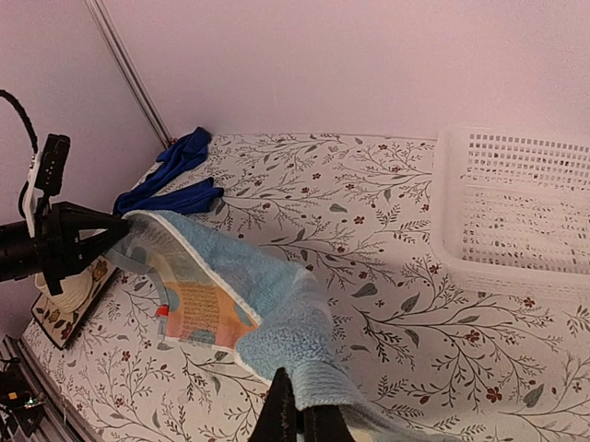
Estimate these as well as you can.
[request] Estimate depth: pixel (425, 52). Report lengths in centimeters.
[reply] 45.0 cm
